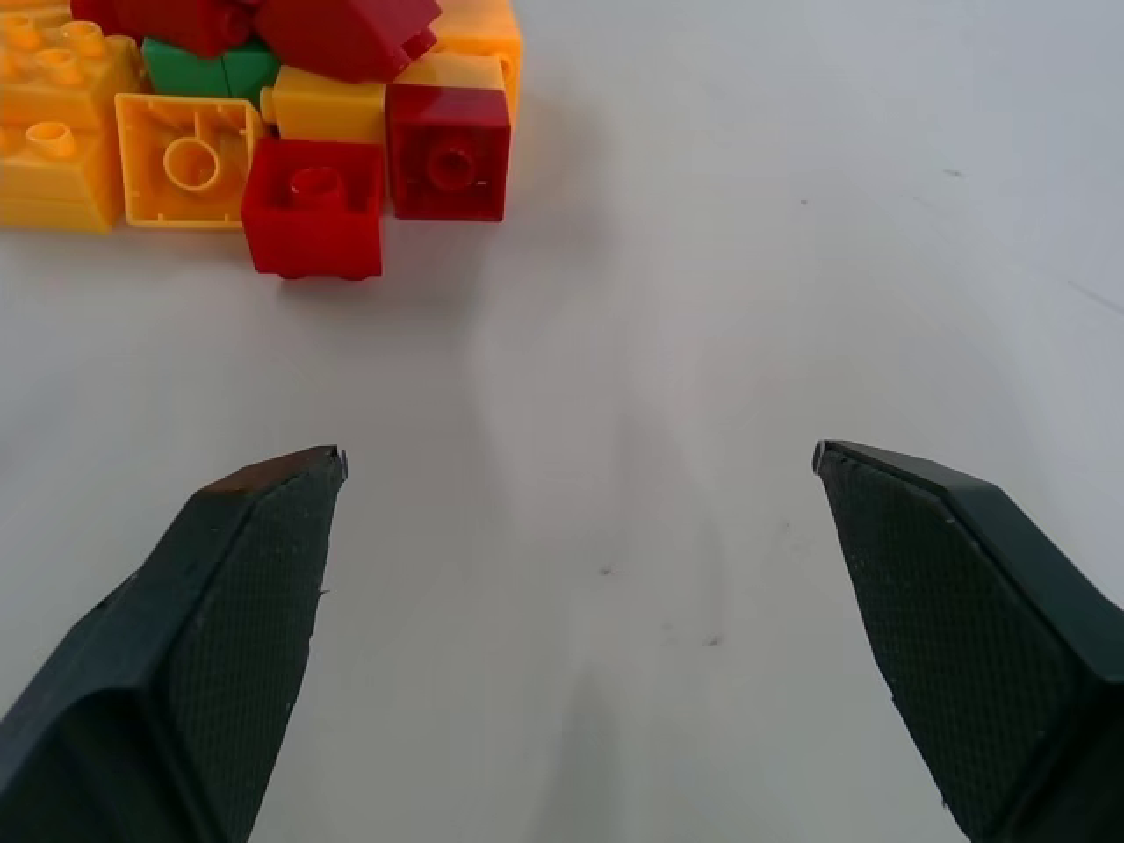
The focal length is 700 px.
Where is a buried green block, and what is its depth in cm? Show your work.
Position in the image: (208, 69)
Opposite edges: (148, 72), (276, 72)
Span in the image = 276 − 148 = 128 px
Physical span ≈ 3.0 cm
Depth = focal length × physical span ÷ span in the image = 700 × 3.0 ÷ 128 = 16.4 cm
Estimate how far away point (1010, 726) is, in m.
0.06
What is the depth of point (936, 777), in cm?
7.4
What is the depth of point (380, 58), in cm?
16.4
